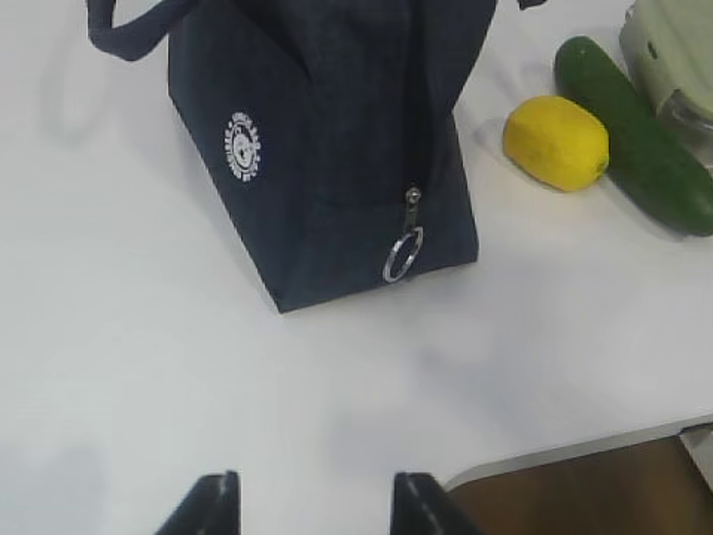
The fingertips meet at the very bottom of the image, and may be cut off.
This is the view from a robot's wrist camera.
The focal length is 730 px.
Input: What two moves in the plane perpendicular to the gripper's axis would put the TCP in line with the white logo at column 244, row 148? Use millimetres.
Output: Move 33 mm left and 28 mm up.
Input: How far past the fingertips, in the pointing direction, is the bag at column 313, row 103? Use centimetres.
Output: About 22.1 cm along the axis.
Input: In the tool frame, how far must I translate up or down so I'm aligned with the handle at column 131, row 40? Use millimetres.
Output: It's 76 mm up.
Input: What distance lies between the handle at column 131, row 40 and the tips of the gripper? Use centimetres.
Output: About 27.4 cm straight-line.
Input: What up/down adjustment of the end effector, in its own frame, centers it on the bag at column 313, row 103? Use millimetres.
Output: Move the gripper 52 mm up.
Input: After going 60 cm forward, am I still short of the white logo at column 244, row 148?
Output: No
